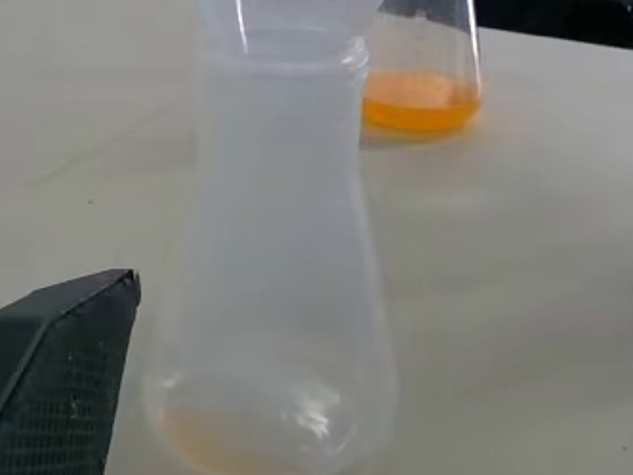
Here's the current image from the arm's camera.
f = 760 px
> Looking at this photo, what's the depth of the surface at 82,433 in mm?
Depth: 80 mm.
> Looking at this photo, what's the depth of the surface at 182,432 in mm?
Depth: 248 mm.
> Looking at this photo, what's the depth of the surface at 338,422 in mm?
Depth: 246 mm.
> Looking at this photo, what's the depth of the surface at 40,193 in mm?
Depth: 420 mm.
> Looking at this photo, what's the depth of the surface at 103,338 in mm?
Depth: 89 mm.
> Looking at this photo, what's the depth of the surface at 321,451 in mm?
Depth: 243 mm.
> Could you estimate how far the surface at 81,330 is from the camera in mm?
Around 81 mm.
